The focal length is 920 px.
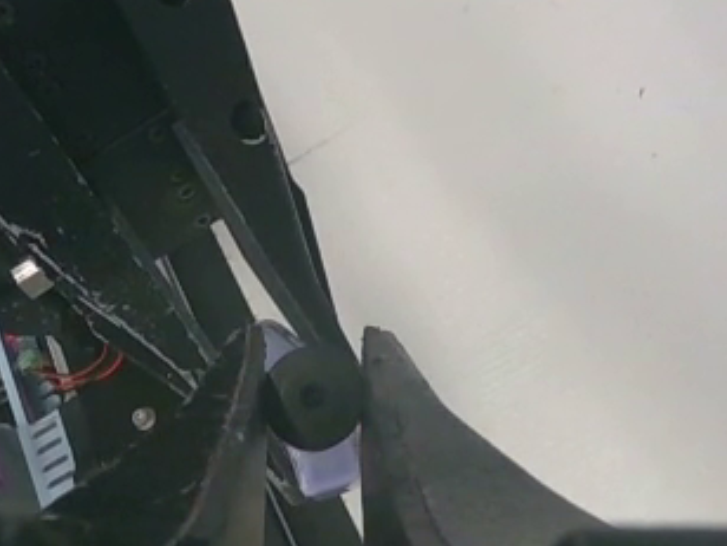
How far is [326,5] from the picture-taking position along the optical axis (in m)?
0.641

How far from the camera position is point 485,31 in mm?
601

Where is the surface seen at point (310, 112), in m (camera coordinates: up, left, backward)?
(0.107, 0.036, -0.612)

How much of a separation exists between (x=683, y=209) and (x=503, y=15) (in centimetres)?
17.7

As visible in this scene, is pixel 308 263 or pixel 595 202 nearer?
pixel 308 263

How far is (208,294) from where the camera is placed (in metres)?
0.231

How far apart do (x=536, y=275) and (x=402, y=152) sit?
11.9 centimetres

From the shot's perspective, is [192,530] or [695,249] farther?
[695,249]

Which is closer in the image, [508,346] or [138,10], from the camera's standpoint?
[138,10]

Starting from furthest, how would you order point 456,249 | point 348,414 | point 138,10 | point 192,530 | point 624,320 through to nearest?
point 456,249 > point 624,320 > point 138,10 > point 348,414 > point 192,530

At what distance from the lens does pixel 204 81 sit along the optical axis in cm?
18.4

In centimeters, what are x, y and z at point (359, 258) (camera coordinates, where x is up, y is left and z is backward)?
(0.9, 0.3, -56.3)

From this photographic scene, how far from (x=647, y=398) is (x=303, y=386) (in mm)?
402

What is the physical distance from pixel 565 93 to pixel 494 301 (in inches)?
5.56

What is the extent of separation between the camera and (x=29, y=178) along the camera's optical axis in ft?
0.579

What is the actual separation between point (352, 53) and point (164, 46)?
0.457m

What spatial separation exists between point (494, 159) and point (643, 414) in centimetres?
17.5

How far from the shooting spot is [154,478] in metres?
0.086

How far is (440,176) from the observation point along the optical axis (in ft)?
1.871

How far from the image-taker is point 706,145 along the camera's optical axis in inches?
21.10

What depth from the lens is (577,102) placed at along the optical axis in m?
0.566

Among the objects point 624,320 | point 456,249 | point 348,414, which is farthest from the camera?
point 456,249

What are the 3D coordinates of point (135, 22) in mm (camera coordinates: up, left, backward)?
(48, 43, -172)
